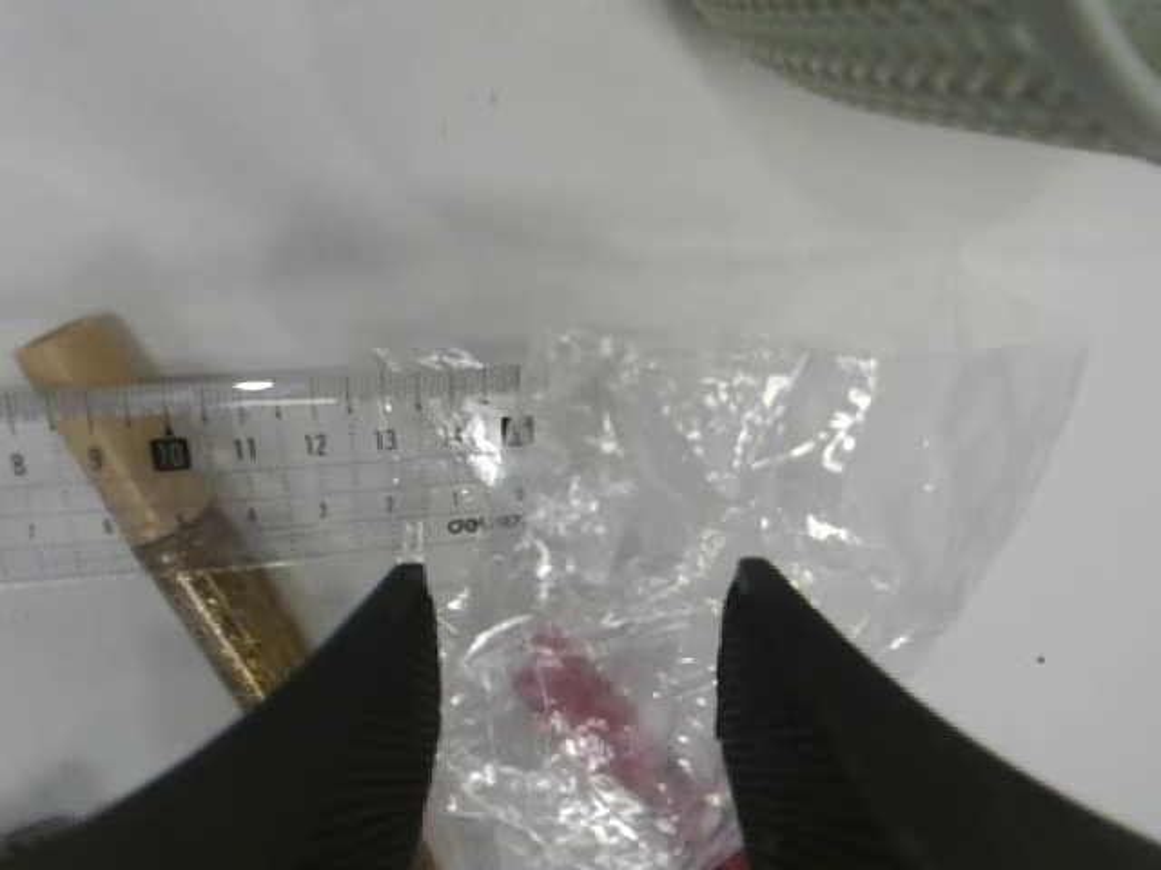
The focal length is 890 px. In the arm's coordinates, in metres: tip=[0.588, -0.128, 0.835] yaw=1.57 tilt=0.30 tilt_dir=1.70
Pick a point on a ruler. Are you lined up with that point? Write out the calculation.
Ruler: at (323, 463)
Going straight down, the gripper lands at: (532, 511)
Error right in the picture ≈ -0.031 m
Error up in the picture ≈ 0.010 m
Picture right, in the arm's axes = (cos(yaw), sin(yaw)) = (cos(1.57), sin(1.57)) = (0.001, 1.000)
Picture up, in the arm's axes = (-sin(yaw), cos(yaw)) = (-1.000, 0.001)
Move = error right × picture right + error up × picture up = -0.031 × (0.001, 1.000) + 0.010 × (-1.000, 0.001) = (-0.010, -0.031) m
Target = tip + move = (0.588, -0.128) + (-0.010, -0.031) = (0.578, -0.159) m
Distance to move = √((-0.010)² + (-0.031)²) = 0.033 m
Lined up (within 0.02 m)? 0.033 ≥ 0.02, so no
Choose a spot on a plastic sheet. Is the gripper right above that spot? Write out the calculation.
Plastic sheet: at (880, 475)
Going straight down, the gripper lands at: (532, 511)
Error right in the picture ≈ 0.082 m
Error up in the picture ≈ -0.017 m (as if seen from straight overhead; perspective puts the point's pixel above the landing spot)
Picture right, in the arm's axes = (cos(yaw), sin(yaw)) = (cos(1.57), sin(1.57)) = (0.001, 1.000)
Picture up, in the arm's axes = (-sin(yaw), cos(yaw)) = (-1.000, 0.001)
Move = error right × picture right + error up × picture up = 0.082 × (0.001, 1.000) + (-0.017) × (-1.000, 0.001) = (0.017, 0.082) m
Target = tip + move = (0.588, -0.128) + (0.017, 0.082) = (0.605, -0.046) m
Distance to move = √(0.017² + 0.082²) = 0.084 m
Lined up (within 0.02 m)? 0.084 ≥ 0.02, so no
